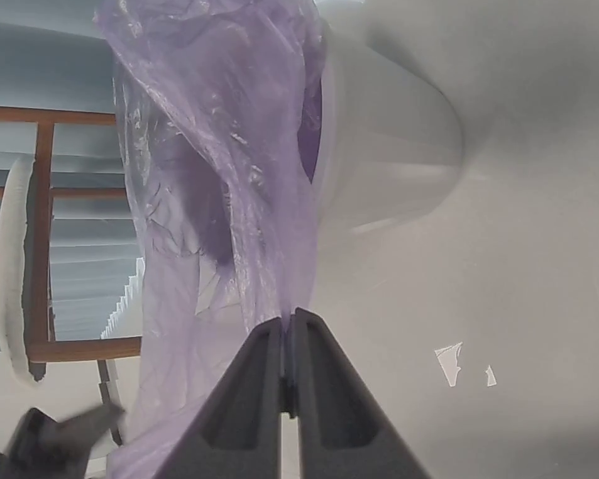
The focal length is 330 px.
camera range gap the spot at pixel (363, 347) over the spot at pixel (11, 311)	14.6 cm
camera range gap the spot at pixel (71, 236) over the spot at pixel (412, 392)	44.3 cm
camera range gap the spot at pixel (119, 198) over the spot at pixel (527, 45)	57.5 cm
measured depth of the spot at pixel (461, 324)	34.4 cm
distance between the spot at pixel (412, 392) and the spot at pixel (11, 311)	49.9 cm
